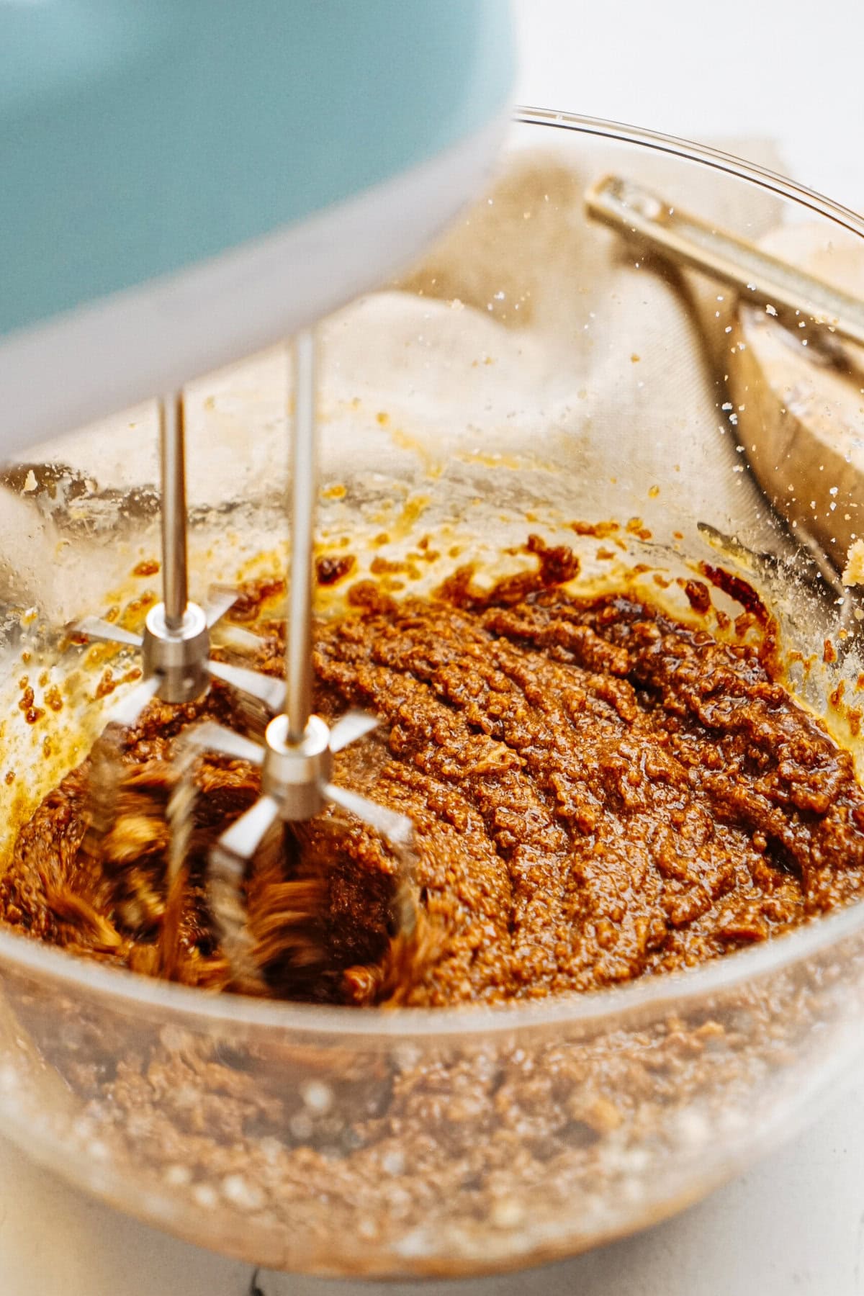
From this vantage point, how far off is the beater shaft at (x=301, y=543) in cm? Answer: 41.0 centimetres, roughly.
Depth of the point at (x=689, y=424) from the viewer in cm? Answer: It's roughly 59.9 centimetres from the lens.
Distance from the beater shaft at (x=301, y=543) to the point at (x=813, y=1029) in cm? Answer: They're about 14.7 centimetres apart.
Which one is less deep in the scene, the point at (x=813, y=1029) or the point at (x=47, y=575)? Answer: Looks like the point at (x=813, y=1029).
